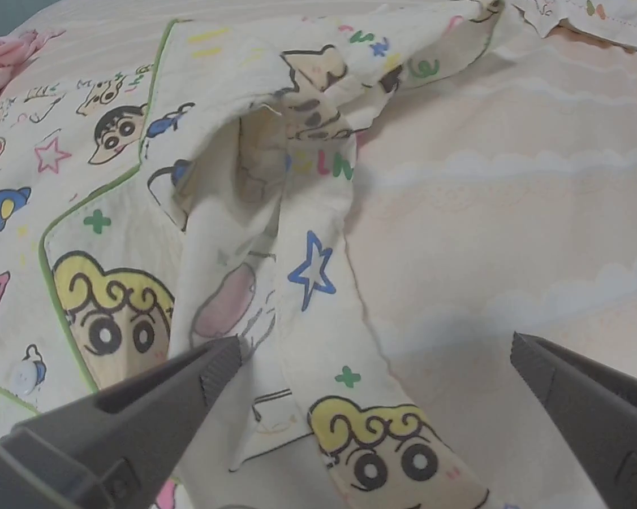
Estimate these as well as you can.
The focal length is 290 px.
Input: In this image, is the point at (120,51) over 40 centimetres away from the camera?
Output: No
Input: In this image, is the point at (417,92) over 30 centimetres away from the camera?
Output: No
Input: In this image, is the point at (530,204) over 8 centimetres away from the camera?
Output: Yes
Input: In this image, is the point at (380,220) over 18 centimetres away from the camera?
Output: No
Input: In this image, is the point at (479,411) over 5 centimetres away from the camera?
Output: Yes
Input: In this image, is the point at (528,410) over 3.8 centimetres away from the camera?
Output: Yes
